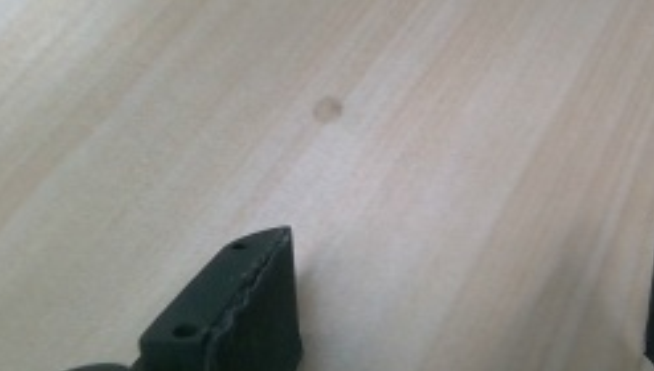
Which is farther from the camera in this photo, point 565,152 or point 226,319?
point 565,152

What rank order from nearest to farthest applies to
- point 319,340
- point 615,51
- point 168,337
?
1. point 168,337
2. point 319,340
3. point 615,51

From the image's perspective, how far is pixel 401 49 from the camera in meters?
0.131

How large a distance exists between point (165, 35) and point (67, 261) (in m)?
0.053

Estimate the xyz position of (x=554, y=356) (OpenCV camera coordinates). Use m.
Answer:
(0.042, 0.032, 0.100)

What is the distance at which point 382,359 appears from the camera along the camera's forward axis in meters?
0.103

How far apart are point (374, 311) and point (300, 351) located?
0.015 meters

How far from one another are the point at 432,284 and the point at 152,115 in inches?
2.68

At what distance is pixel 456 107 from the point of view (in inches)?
4.87

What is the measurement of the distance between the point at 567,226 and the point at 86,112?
10.2 cm

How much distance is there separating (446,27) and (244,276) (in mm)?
83

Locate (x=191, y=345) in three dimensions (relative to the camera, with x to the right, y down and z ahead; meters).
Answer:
(-0.014, 0.017, 0.062)

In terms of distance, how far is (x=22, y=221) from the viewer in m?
0.120

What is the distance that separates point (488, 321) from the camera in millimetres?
104

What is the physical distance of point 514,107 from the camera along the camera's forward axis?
12.3 cm

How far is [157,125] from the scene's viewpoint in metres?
0.126

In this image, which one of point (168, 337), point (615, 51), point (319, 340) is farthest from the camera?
point (615, 51)

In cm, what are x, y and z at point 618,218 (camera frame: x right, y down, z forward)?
(6.0, 0.7, 11.0)

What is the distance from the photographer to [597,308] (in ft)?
0.338

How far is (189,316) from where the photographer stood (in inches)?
2.66

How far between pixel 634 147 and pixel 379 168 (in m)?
0.055

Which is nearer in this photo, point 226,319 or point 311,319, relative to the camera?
point 226,319

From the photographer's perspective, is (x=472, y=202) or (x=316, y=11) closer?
(x=472, y=202)
